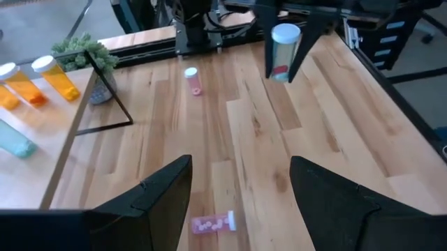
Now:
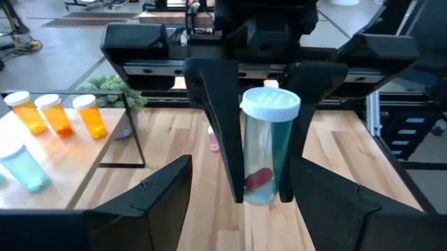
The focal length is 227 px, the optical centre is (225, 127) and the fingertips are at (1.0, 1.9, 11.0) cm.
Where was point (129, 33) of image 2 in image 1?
out of view
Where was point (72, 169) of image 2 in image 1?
[54, 131]
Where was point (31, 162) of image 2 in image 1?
[12, 132]
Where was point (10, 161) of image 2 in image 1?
out of view
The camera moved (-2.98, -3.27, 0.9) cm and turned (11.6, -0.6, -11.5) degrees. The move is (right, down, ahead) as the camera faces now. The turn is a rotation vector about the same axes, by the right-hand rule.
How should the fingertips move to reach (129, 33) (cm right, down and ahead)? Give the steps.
Same point in image 1: out of view, so can't triangulate
Depth ≈ 11.9 cm
Right of the camera = (x - centre x) · depth / focal length = (129 - 225) · 11.9 / 227 = -5.0 cm
Down from the camera = (y - centre y) · depth / focal length = (33 - 127) · 11.9 / 227 = -4.9 cm
Offset = (right, down, depth) - fingertips = (-5.0, -4.9, 11.9) - (1.0, 1.9, 11.0) = (-6.0, -6.8, 0.9) cm
Would closing now pinch that exact spot? no
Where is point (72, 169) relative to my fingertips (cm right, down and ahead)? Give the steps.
Same point in image 1: (54, 131)
Lens distortion: small
With the camera's turn undone = (54, 131) rotated by (-11.6, 0.6, 11.5) degrees = (54, 143)
Disparity in y = 143 - 169 = -26 px
Pixels from centre = 143 - 127 = 16 px
Depth = (focal length · move down - pixels from centre · move ahead) / disparity = (227 · (-3.27) - 16 · 0.9) / (-26) = (-742.29 - 14.4) / (-26) = -756.69 / (-26) = 29.1 cm
Right of the camera ≈ -19.8 cm
Down from the camera ≈ 5.5 cm
Offset = (right, down, depth) - fingertips = (-19.8, 5.5, 29.1) - (1.0, 1.9, 11.0) = (-20.8, 3.6, 18.1) cm
Would closing now pinch that exact spot? no
